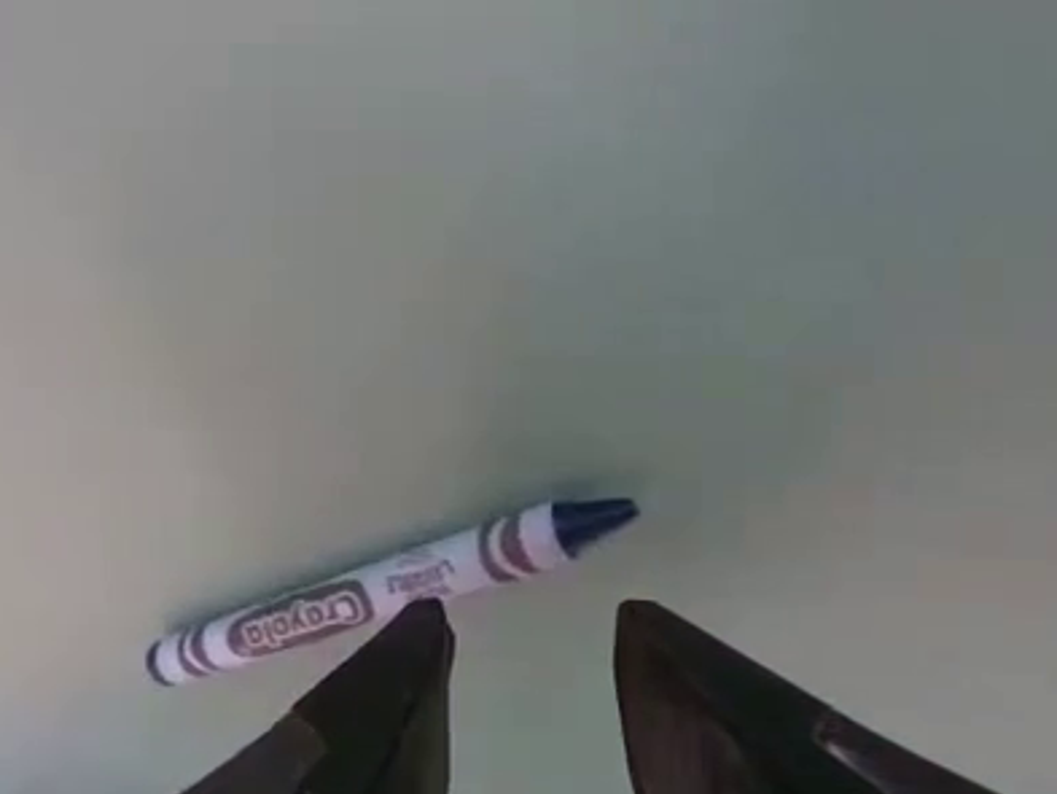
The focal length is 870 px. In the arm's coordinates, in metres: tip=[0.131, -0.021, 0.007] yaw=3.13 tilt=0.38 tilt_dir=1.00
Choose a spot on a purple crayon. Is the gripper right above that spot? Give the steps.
Purple crayon: at (525, 542)
Where the gripper would land: (552, 540)
Error right in the image ≈ -0.004 m
Error up in the image ≈ -0.001 m
Image right, in the arm's axes = (cos(yaw), sin(yaw)) = (cos(3.13), sin(3.13)) = (-1.000, 0.012)
Image up, in the arm's axes = (-sin(yaw), cos(yaw)) = (-0.012, -1.000)
Move = error right * image right + error up * image up = -0.004 * (-1.000, 0.012) + (-0.001) * (-0.012, -1.000) = (0.004, 0.001) m
Target = tip + move = (0.131, -0.021) + (0.004, 0.001) = (0.135, -0.020) m
Length of the move = sqrt(0.004^2 + 0.001^2) = 0.004 m
Lined up (within 0.02 m)? 0.004 < 0.02, so yes
